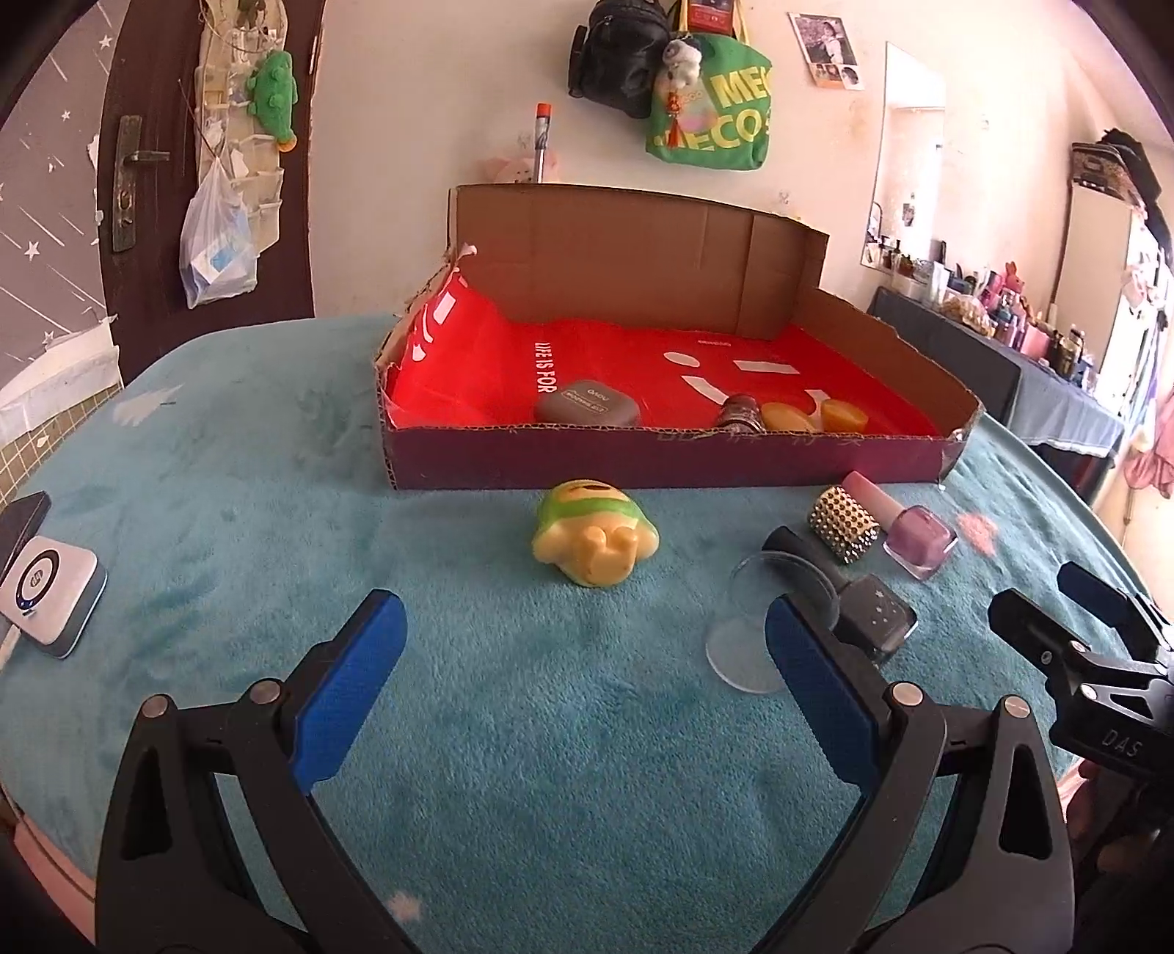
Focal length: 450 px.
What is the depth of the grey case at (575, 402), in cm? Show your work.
Real span ≈ 5.6 cm
Edges: (537, 401), (638, 405)
Span in the image = sqrt((638 - 537)^2 + (405 - 401)^2) = 101 px
Depth = focal length * real span / span in the image = 450 * 5.6 / 101 = 25.0 cm
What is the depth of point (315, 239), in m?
1.08
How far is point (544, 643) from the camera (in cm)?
14.7
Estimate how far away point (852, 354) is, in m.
0.35
